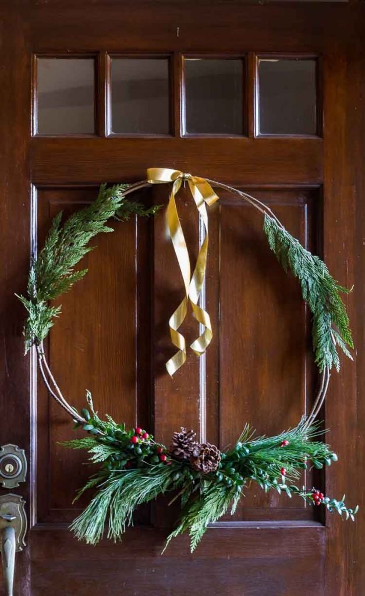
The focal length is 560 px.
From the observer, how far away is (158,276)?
1.13 m

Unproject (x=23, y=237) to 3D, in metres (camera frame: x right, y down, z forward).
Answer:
(-0.32, -0.12, 1.13)

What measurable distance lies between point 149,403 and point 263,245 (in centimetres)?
40

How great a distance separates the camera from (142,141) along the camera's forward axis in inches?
44.8

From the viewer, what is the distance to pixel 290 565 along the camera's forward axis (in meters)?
1.14

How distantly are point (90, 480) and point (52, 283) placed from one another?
15.9 inches

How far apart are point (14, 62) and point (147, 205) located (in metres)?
0.40

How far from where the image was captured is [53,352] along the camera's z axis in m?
1.14

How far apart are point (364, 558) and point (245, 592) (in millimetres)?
256

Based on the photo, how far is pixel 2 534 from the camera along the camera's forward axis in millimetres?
1108

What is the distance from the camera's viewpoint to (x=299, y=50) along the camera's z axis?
1152 mm

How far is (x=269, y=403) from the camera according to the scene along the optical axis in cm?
115

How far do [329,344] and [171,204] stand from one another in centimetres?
42

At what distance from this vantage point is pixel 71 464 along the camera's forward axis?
44.6 inches

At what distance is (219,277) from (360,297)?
30 centimetres

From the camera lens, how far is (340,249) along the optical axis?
1150 mm

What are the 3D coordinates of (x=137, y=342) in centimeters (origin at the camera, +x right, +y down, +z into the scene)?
(-9, 9, 114)

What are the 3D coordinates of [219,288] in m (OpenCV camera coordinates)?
(0.08, -0.02, 1.15)
